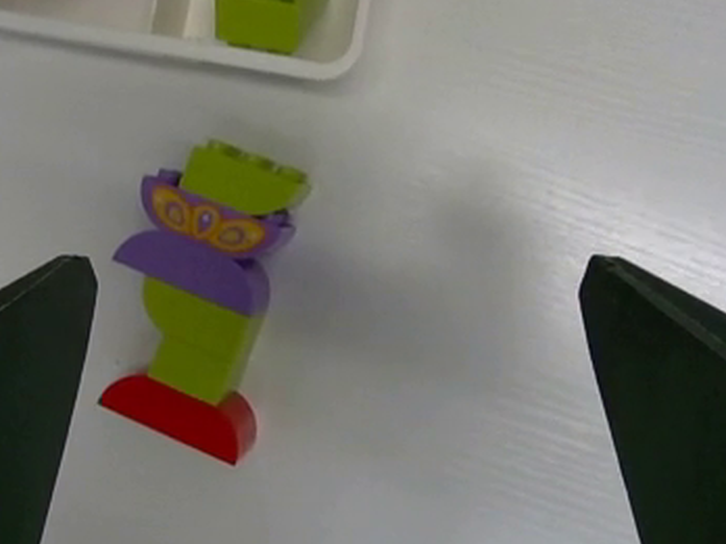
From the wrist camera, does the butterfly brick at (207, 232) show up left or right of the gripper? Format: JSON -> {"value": "left"}
